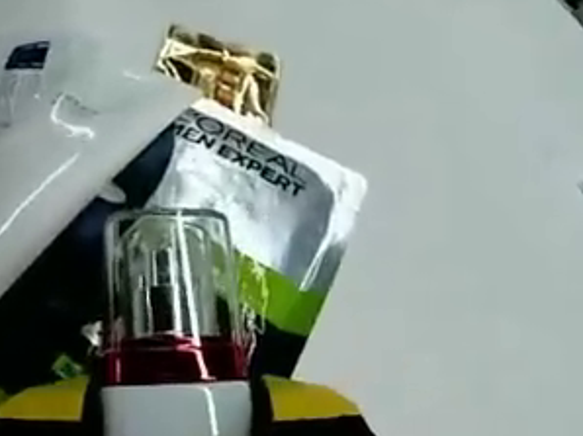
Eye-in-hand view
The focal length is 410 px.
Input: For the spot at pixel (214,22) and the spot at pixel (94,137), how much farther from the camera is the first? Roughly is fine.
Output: 3 inches
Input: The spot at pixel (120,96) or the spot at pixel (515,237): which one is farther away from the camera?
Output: the spot at pixel (515,237)
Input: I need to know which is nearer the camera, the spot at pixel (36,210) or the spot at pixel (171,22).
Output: the spot at pixel (36,210)
